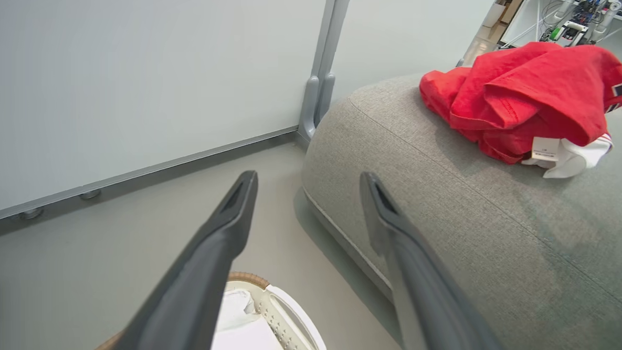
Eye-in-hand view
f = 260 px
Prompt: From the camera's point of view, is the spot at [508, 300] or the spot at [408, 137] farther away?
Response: spot at [408, 137]

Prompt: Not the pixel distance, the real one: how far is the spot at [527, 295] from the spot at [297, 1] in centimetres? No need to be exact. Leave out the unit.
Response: 62

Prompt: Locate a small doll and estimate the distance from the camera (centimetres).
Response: Not visible

